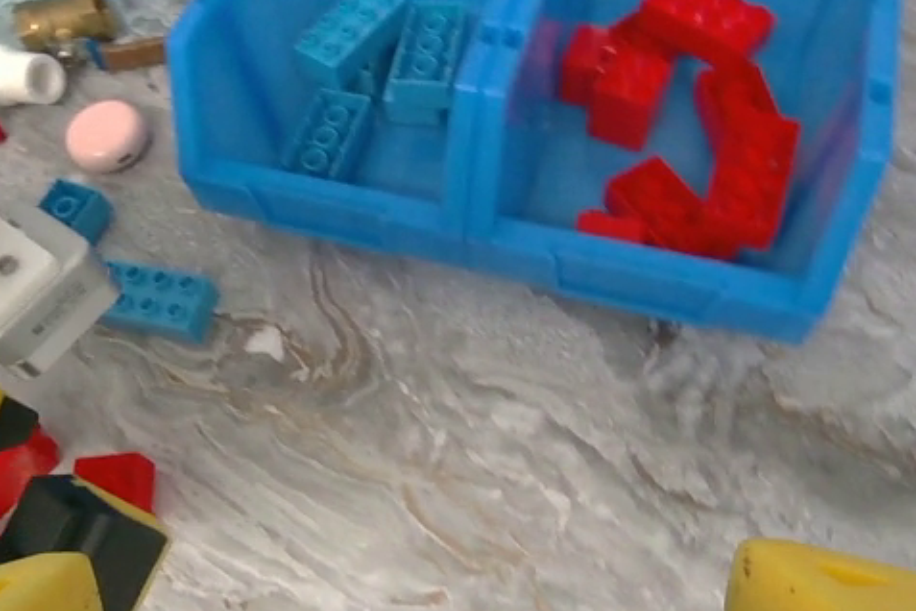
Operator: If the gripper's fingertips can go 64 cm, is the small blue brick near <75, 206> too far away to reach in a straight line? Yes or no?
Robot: no
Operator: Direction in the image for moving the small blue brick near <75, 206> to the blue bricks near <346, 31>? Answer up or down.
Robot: up
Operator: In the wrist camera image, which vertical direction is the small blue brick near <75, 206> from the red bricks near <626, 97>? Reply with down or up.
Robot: down
